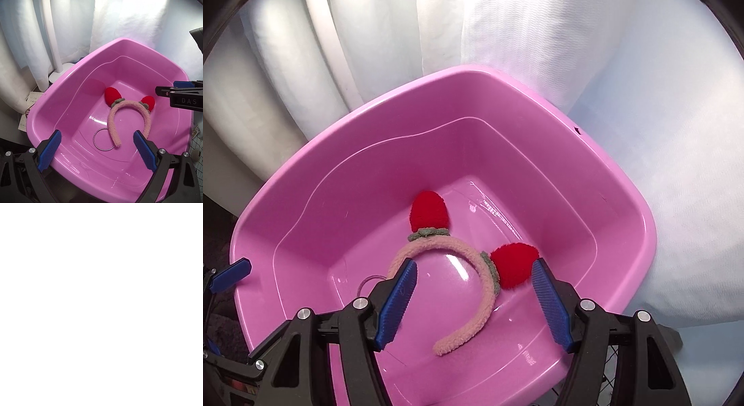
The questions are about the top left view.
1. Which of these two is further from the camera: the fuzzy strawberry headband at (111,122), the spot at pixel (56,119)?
the fuzzy strawberry headband at (111,122)
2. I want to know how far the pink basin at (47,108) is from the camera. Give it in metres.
0.132 metres
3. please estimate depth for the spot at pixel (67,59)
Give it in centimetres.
37.8 centimetres
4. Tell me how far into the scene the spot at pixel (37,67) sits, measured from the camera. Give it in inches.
9.7 inches
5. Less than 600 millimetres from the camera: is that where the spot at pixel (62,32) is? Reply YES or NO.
YES
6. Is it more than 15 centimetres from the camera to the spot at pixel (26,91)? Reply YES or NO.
YES
